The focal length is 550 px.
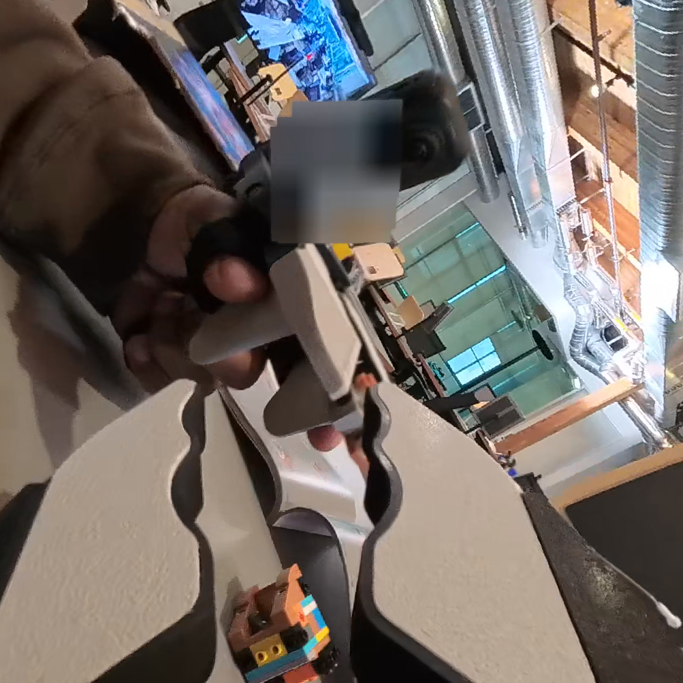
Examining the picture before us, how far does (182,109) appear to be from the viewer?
1.665 ft

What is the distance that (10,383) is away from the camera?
0.205 meters

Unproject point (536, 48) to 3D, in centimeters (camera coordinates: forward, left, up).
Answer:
(540.5, -161.2, 243.1)

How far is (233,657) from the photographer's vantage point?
0.225 m

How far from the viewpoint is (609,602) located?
7.4 centimetres

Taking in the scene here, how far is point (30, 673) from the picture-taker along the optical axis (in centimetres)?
5.5

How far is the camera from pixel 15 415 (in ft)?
0.648

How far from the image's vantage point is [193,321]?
24.8 centimetres

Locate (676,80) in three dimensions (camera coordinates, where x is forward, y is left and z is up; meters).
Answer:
(3.273, -1.683, 1.283)

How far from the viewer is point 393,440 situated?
10.5 centimetres

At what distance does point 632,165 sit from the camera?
550.6cm
